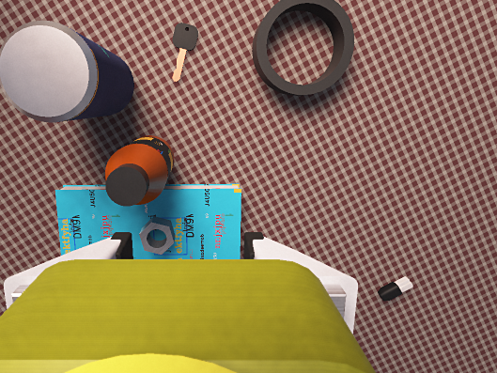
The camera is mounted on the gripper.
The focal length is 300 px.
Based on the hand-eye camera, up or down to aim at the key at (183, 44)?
up
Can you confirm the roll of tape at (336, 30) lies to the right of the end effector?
yes
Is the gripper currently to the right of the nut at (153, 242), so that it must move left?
yes
